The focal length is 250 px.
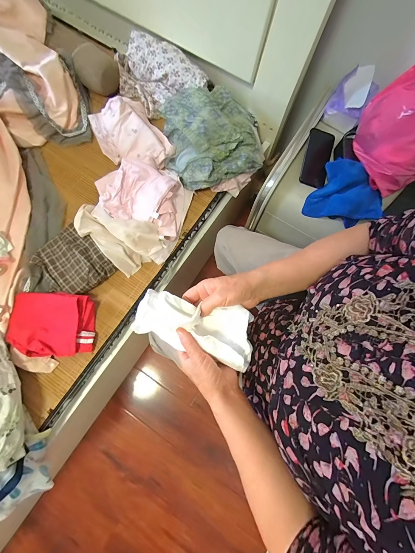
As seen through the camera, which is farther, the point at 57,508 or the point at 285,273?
the point at 57,508

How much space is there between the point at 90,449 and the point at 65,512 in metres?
0.20

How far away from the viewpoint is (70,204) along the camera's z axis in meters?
0.71

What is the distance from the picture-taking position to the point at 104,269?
2.087ft

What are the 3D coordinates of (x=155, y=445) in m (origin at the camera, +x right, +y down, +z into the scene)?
(-0.196, 0.632, 0.920)

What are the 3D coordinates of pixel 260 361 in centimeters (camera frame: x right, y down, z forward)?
(9.1, 14.7, 42.3)

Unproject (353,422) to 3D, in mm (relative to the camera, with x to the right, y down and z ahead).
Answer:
(129, 129, 217)

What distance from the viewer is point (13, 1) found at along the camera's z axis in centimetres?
69.6

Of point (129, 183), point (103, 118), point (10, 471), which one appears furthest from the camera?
point (103, 118)

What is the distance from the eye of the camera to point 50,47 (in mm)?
729

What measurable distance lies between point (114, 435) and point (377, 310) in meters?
1.01

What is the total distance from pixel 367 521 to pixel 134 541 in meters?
1.06

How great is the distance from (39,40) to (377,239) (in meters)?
1.04

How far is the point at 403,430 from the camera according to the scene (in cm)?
18.4

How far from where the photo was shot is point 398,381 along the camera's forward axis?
0.675 ft

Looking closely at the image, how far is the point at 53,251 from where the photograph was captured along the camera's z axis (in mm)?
615

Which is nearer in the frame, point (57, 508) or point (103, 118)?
point (103, 118)

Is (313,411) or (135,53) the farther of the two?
(135,53)

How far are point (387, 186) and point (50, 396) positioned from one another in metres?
0.98

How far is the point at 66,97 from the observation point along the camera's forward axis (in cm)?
71.4

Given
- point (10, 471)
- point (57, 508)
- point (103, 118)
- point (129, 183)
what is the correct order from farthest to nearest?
point (57, 508), point (103, 118), point (129, 183), point (10, 471)

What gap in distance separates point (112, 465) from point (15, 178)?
99.6cm

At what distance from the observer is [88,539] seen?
836 mm
